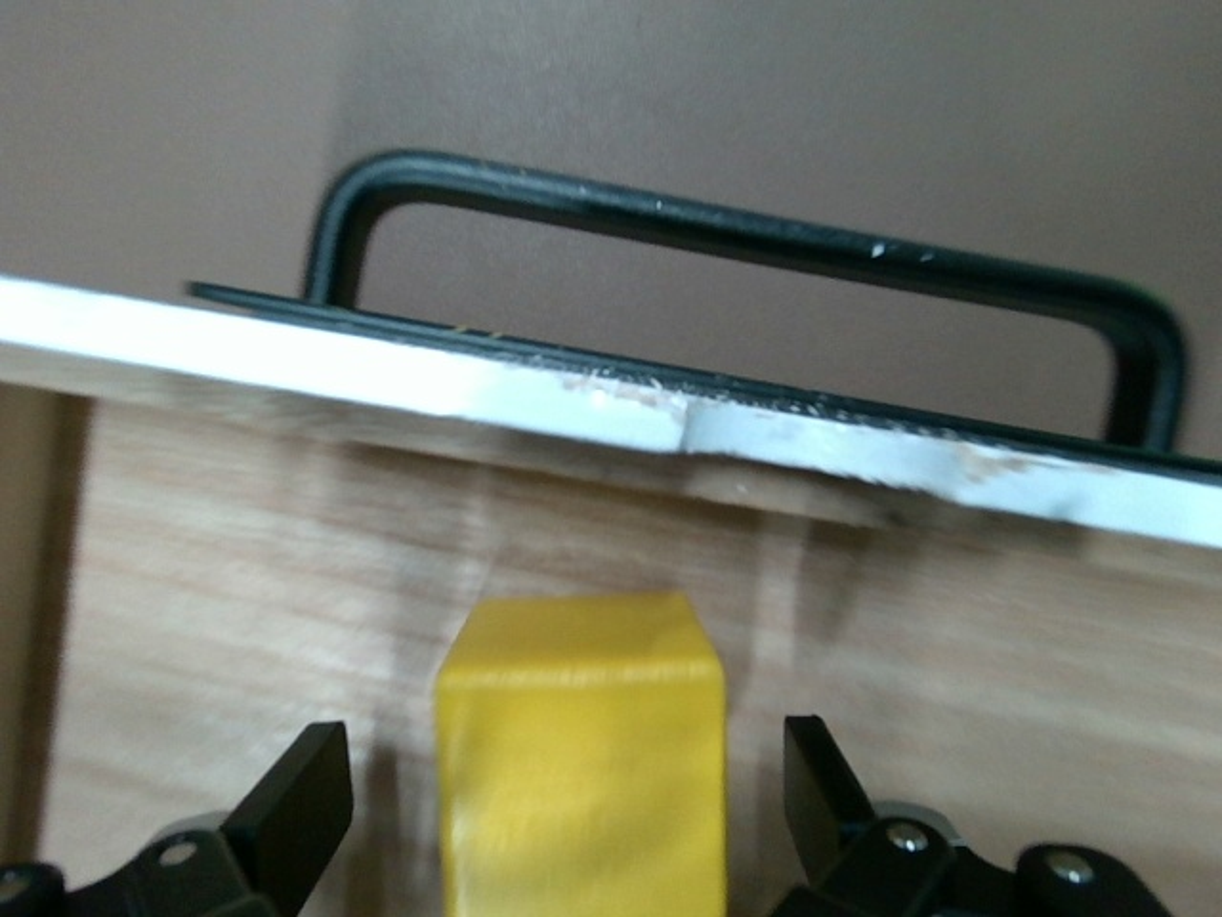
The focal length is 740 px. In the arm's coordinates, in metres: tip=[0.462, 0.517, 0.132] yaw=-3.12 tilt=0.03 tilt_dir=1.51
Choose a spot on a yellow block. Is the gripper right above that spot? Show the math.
Yellow block: at (583, 767)
Going straight down, the gripper lands at: (567, 730)
Error right in the picture ≈ 0.005 m
Error up in the picture ≈ 0.017 m (measured in the arm's xy plane; from this camera angle, the point appears below the landing spot)
Picture right, in the arm's axes = (cos(yaw), sin(yaw)) = (cos(-3.12), sin(-3.12)) = (-1.000, -0.022)
Picture up, in the arm's axes = (-sin(yaw), cos(yaw)) = (0.022, -1.000)
Move = error right * picture right + error up * picture up = 0.005 * (-1.000, -0.022) + 0.017 * (0.022, -1.000) = (-0.005, -0.017) m
New position = tip + move = (0.462, 0.517) + (-0.005, -0.017) = (0.457, 0.500) m
Length of the move = sqrt((-0.005)^2 + (-0.017)^2) = 0.018 m
Lined up (within 0.02 m)? 0.018 < 0.02, so yes
